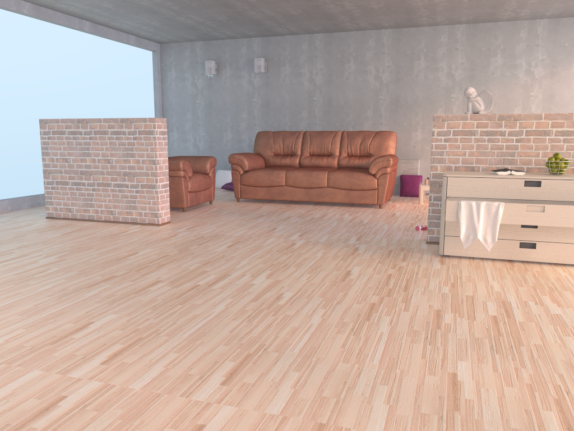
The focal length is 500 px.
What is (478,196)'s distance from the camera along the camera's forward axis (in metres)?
3.54

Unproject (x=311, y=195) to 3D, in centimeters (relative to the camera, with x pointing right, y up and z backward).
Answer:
(31, 26, -639)

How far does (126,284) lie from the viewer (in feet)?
9.80

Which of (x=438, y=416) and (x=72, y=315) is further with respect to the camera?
(x=72, y=315)

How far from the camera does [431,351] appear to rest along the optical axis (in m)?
2.07

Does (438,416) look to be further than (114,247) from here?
No

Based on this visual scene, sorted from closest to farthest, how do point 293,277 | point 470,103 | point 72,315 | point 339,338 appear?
1. point 339,338
2. point 72,315
3. point 293,277
4. point 470,103

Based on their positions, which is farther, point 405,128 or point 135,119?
point 405,128

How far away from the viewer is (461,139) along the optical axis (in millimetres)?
3945

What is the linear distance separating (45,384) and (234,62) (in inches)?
285

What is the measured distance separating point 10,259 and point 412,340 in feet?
9.60

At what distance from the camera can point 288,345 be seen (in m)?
2.13

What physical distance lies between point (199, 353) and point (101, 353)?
16.0 inches

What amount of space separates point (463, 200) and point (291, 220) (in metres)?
2.02

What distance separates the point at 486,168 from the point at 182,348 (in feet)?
9.41

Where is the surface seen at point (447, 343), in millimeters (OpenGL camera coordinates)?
(692, -552, -2151)

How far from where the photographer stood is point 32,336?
2.21 metres

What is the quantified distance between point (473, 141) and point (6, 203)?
17.0 ft

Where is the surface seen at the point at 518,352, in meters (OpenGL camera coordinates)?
(0.96, -0.57, -2.06)

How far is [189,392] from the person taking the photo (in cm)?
173

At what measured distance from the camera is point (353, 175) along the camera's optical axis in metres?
6.18

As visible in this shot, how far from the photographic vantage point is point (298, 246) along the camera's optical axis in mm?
4030

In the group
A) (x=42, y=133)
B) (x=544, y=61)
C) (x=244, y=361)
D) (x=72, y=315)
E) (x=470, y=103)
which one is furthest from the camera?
(x=544, y=61)
